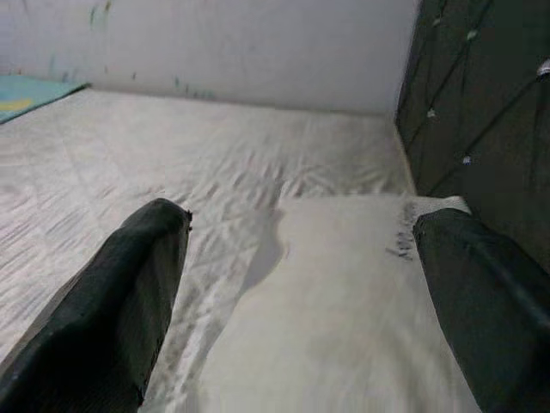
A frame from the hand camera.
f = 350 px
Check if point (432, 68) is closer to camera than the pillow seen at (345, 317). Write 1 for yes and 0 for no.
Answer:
0
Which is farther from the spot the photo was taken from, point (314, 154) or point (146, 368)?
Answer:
point (314, 154)
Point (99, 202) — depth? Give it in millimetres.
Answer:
782 mm
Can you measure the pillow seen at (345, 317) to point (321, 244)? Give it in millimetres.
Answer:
121 mm
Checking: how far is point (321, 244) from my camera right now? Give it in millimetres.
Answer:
445 mm
